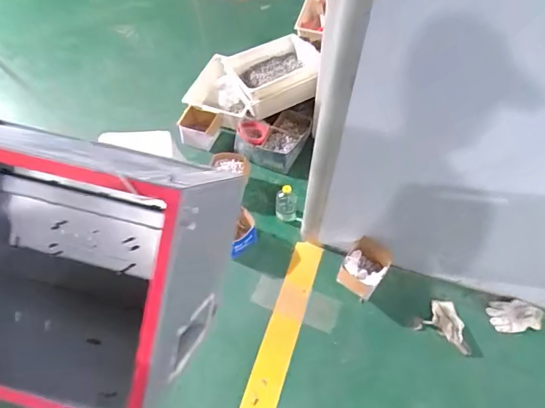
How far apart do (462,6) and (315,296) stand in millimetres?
969

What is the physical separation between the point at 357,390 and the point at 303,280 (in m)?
0.396

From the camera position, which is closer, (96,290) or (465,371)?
(96,290)

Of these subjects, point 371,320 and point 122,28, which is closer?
point 371,320

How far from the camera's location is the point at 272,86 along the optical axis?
1.609 metres

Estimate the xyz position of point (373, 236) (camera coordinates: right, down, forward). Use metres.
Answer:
(0.353, 0.114, 1.420)

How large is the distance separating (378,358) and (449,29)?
3.131 ft

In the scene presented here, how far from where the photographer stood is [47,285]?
819mm

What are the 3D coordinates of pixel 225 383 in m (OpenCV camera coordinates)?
(-0.141, 0.539, 1.232)

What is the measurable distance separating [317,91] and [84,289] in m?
1.232

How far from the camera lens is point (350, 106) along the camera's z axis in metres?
1.042

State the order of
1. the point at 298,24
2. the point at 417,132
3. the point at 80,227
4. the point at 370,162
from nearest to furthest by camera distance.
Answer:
the point at 80,227
the point at 417,132
the point at 370,162
the point at 298,24

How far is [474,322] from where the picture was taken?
1381mm

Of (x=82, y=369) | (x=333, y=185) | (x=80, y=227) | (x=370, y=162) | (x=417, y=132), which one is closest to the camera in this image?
(x=82, y=369)

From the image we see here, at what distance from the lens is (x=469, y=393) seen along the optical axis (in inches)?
50.05

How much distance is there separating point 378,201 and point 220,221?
76.4cm

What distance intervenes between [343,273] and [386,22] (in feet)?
2.754

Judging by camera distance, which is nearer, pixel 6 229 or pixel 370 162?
pixel 6 229

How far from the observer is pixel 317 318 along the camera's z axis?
138.3cm

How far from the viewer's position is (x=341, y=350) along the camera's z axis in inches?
51.90

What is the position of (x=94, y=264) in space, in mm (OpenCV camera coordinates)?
(-344, 117, 805)

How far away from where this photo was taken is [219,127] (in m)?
1.731

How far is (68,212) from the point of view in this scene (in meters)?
0.798
